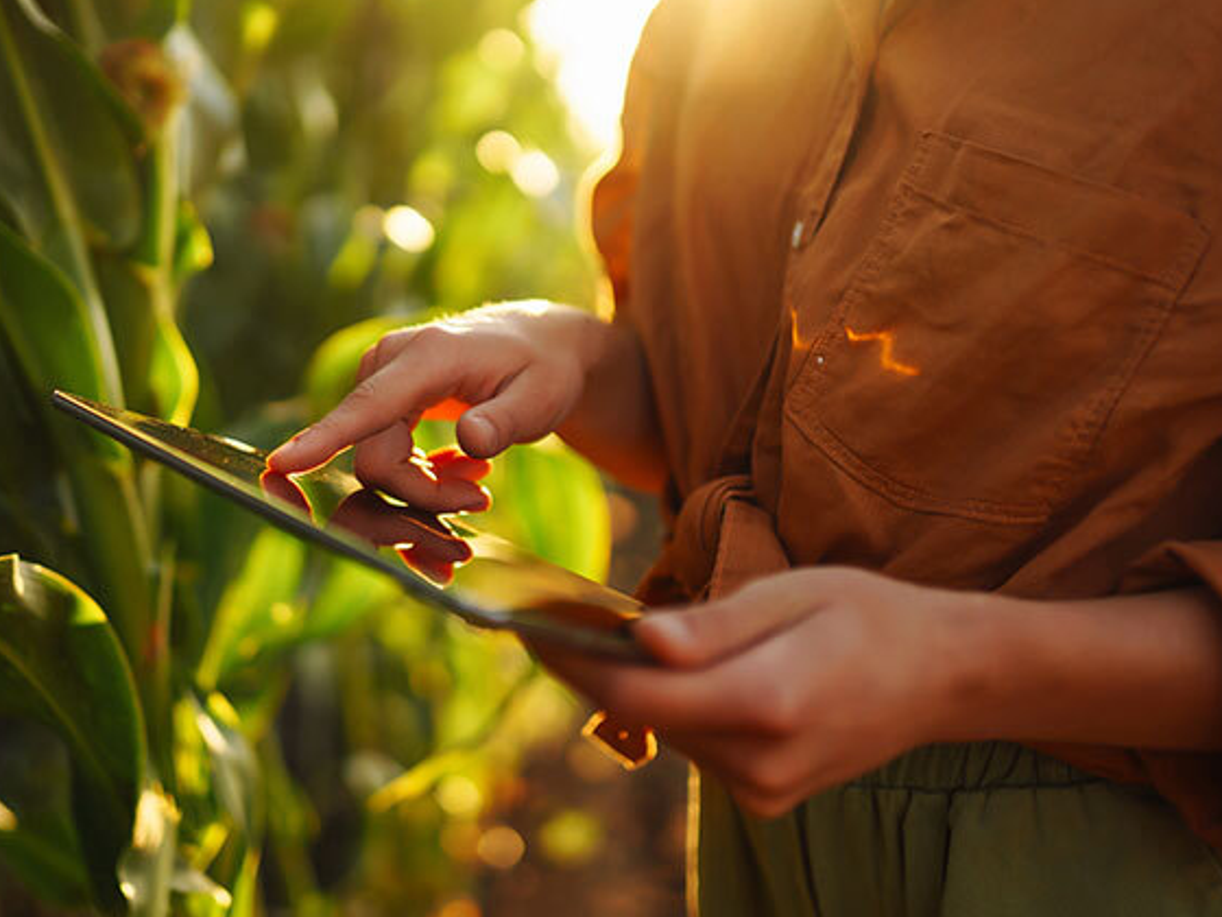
The distance between the lens and the chest pocket near (991, 335) is 67.0 cm.
Between the chest pocket near (991, 335) and the tablet near (387, 536), the distance is 26.4 cm.
Relative to the camera, the tablet near (387, 536) sits at a depth of 59.3 cm.
The estimated depth of the surface at (965, 791) from the camera is 71.1 cm.
The surface at (1092, 247) sits 65.3 cm from the camera.
Measured point to point, the surface at (1068, 136) and the surface at (1199, 522) are 16.5 cm apart.
